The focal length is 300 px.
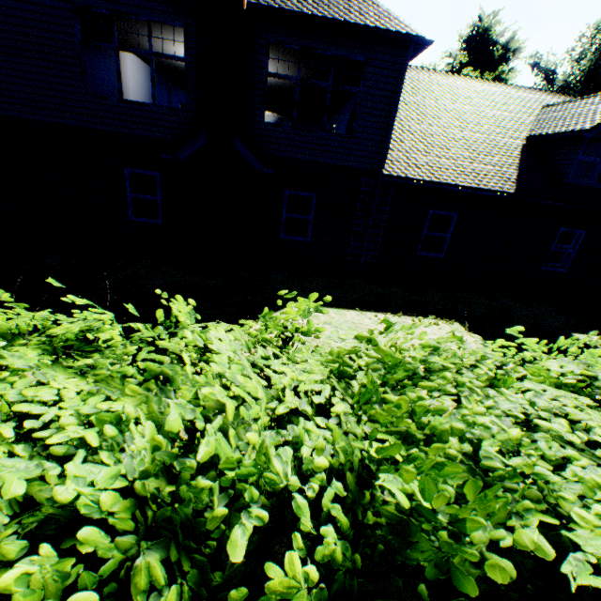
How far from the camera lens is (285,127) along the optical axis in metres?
9.10

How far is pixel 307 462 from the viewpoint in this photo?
1.28 metres

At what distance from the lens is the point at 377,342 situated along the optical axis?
1937 mm

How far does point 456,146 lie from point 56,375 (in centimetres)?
1283

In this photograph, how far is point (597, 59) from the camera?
4009 cm

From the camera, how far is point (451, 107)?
11844mm

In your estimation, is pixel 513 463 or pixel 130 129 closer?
pixel 513 463

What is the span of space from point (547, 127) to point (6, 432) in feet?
51.9

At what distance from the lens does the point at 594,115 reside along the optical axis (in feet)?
31.4

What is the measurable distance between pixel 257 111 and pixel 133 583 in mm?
10307

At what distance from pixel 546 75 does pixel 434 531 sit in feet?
219

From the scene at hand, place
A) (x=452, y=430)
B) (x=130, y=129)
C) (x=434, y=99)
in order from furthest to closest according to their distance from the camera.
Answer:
1. (x=434, y=99)
2. (x=130, y=129)
3. (x=452, y=430)

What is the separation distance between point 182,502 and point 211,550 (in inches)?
8.6

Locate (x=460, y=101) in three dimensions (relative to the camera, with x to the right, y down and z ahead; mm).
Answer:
(6465, -8019, 12133)

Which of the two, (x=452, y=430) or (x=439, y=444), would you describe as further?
(x=452, y=430)

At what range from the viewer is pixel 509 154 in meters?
11.0

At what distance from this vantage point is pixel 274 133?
30.1 ft

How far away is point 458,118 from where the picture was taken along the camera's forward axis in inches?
455

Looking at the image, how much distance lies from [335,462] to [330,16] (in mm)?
10577

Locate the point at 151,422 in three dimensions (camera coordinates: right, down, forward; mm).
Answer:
(-752, 614, 1518)

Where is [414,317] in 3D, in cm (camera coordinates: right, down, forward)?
(319, 49, 841)

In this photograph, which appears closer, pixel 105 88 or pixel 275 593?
pixel 275 593

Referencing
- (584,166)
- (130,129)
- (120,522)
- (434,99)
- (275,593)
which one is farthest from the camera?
(584,166)
